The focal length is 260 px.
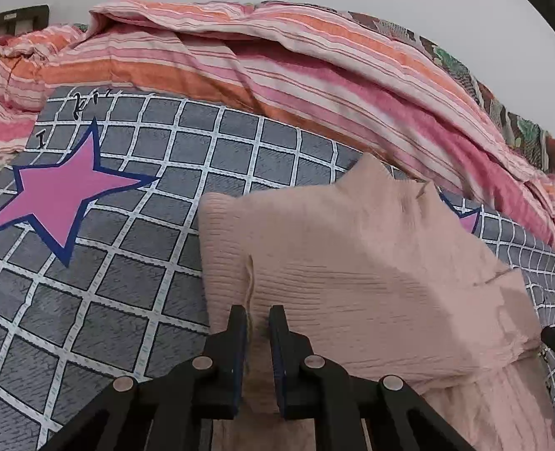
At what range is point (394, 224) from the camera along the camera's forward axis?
24.1cm

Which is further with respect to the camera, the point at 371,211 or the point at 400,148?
the point at 400,148

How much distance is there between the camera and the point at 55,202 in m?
0.156

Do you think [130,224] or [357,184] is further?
[357,184]

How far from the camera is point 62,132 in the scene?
8.18 inches

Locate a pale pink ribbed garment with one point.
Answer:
[364,276]

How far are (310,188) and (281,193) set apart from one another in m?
0.033

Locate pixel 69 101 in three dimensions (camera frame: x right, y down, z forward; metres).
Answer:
(-0.252, -0.166, 0.213)

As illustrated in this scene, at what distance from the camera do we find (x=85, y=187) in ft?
0.592

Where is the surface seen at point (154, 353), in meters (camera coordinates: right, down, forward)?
(-0.060, 0.062, 0.103)

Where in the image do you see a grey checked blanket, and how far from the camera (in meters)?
[102, 259], 0.134 meters

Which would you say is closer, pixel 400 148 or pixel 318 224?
pixel 318 224

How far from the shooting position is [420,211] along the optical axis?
0.856 ft

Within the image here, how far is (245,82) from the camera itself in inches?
10.04

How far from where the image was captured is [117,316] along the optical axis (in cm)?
11.0

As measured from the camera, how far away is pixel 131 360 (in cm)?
9.6

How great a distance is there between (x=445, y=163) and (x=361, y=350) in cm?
29.4

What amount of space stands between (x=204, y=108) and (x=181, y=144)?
46mm

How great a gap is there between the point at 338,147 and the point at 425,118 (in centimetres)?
13.5
